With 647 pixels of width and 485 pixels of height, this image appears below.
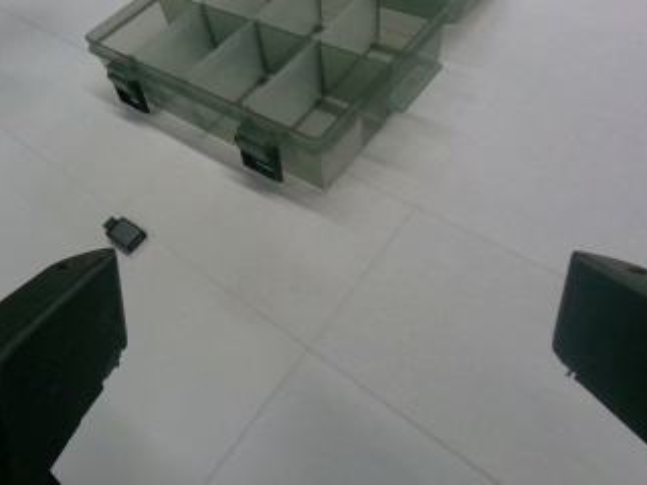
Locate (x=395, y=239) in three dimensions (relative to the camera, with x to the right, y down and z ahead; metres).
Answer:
(0.036, -0.002, 0.225)

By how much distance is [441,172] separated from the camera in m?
0.243

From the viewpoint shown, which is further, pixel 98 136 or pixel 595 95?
pixel 98 136

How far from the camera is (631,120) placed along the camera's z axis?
0.248 m

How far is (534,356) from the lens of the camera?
7.43 inches

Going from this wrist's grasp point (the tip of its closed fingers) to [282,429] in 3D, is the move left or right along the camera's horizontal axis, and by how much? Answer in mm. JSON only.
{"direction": "left", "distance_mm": 19}

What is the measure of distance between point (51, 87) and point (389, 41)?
25.6 centimetres

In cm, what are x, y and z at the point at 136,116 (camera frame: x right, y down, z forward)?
(-13.0, -8.8, 29.6)

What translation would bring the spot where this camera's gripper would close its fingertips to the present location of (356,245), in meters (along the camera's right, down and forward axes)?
(0.015, -0.005, 0.112)

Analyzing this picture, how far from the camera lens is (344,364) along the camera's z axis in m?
0.195

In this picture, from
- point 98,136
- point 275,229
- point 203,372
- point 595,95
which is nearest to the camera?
point 203,372

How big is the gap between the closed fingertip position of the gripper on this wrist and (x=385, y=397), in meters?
0.097

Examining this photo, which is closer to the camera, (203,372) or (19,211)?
(203,372)

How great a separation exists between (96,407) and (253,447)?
0.255 feet

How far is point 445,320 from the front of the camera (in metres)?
0.200

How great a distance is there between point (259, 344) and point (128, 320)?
7.1 cm

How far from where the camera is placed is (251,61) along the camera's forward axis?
0.279 meters

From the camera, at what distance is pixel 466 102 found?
10.57 inches

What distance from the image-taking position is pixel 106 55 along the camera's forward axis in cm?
27.3

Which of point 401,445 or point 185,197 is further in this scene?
point 185,197

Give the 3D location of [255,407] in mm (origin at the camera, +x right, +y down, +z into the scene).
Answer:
(-30, 72, 189)

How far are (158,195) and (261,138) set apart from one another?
0.080 metres

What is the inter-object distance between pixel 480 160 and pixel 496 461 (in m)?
0.149

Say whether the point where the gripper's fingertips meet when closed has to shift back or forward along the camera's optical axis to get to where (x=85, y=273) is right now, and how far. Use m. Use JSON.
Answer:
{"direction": "back", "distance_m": 0.038}

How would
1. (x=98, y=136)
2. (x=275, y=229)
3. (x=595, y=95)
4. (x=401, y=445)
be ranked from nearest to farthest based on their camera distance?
(x=401, y=445)
(x=275, y=229)
(x=595, y=95)
(x=98, y=136)

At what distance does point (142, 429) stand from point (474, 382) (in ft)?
0.473

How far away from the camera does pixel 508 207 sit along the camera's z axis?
0.746 ft
